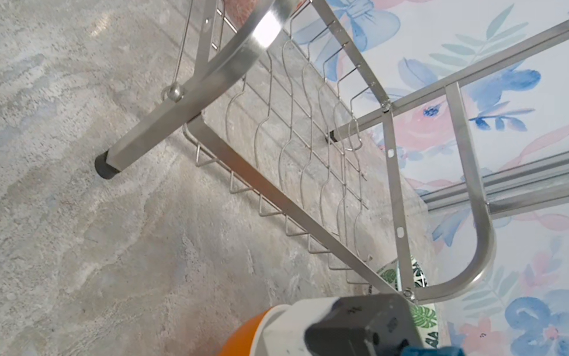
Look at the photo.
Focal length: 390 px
Does the surface at (217,204) fall at a range of less than 200 mm from the camera? no
Any idea how far the surface at (89,209) is from the surface at (217,204)? (Unit: mm) Digits only. 128
Give me the depth of the surface at (253,123). (Unit: mm) Digits only. 430
